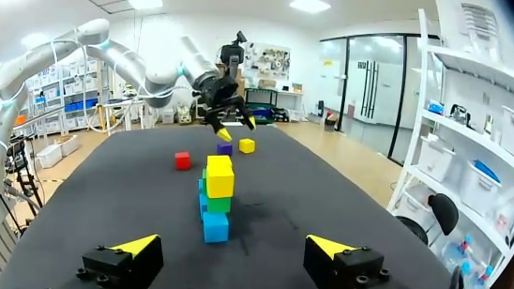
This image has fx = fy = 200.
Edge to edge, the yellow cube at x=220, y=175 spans 3.2 centimetres.
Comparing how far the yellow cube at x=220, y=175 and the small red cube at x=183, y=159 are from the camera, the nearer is the yellow cube.
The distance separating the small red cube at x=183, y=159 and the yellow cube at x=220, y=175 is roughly 22.3 centimetres.
